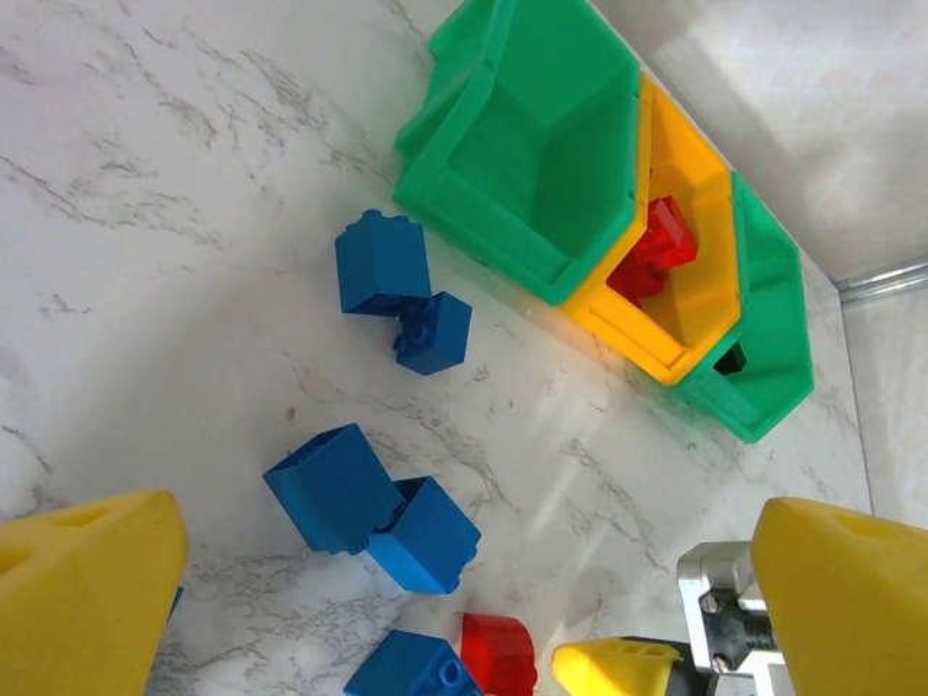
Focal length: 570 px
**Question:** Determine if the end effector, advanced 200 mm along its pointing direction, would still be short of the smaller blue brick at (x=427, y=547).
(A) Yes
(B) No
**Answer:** (B)

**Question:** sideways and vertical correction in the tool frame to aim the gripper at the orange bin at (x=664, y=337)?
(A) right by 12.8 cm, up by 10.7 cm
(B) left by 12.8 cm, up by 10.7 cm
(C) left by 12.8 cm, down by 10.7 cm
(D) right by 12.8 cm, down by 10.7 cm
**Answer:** (D)

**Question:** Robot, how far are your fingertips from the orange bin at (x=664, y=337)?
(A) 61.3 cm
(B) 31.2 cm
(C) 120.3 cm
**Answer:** (B)

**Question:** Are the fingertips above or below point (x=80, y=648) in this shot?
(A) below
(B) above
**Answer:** (B)

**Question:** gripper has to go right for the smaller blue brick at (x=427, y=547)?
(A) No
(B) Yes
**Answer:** (A)

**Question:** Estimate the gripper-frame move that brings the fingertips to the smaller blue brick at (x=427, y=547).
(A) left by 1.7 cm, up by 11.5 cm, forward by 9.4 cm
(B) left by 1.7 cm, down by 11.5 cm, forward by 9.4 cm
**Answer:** (B)

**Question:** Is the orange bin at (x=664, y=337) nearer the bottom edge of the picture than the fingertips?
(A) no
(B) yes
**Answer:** (A)

